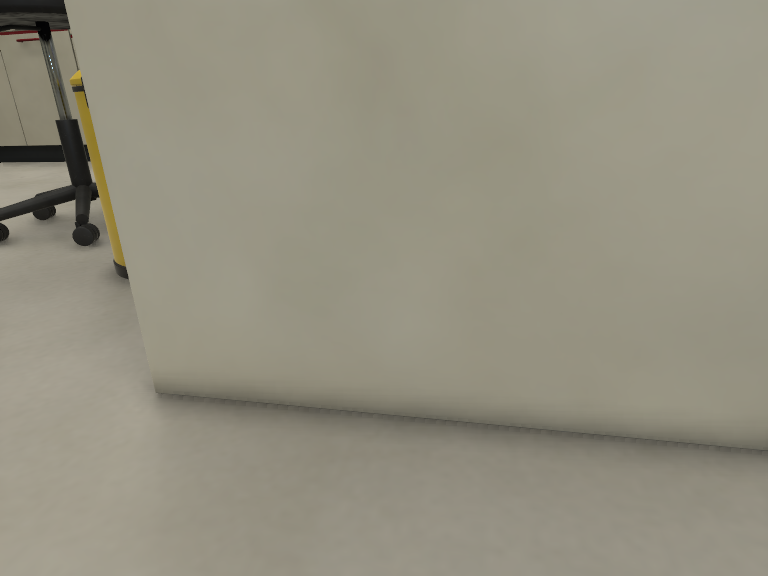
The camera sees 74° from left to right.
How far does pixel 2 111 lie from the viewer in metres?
2.823

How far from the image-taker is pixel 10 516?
0.422 meters

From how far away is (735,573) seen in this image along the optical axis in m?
0.350

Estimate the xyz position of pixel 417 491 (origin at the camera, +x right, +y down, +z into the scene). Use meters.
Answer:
(0.029, 0.174, 0.432)

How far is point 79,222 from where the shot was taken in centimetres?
119.7

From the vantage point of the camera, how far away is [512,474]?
447 millimetres

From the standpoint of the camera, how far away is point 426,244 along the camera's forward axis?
18.01 inches

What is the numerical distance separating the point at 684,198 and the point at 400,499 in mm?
335

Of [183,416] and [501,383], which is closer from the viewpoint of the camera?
[501,383]

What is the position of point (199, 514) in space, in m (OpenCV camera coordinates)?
(-0.152, 0.187, 0.417)

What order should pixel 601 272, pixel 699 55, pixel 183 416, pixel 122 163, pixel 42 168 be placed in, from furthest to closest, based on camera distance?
pixel 42 168 → pixel 183 416 → pixel 122 163 → pixel 601 272 → pixel 699 55

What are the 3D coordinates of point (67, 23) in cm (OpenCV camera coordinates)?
(-79.1, -66.1, 126.4)

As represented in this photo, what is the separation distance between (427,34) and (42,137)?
125.33 inches

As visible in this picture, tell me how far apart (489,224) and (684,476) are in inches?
10.86

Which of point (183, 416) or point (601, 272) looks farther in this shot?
point (183, 416)

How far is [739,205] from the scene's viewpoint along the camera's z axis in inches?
15.50

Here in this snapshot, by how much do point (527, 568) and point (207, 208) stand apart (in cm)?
41.0

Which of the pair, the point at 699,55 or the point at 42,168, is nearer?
the point at 699,55

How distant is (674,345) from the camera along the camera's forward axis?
1.458ft

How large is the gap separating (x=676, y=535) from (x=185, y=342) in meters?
0.488

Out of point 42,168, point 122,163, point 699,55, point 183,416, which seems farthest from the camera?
point 42,168

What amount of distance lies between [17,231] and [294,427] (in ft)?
4.182

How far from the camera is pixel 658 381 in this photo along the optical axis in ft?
1.507
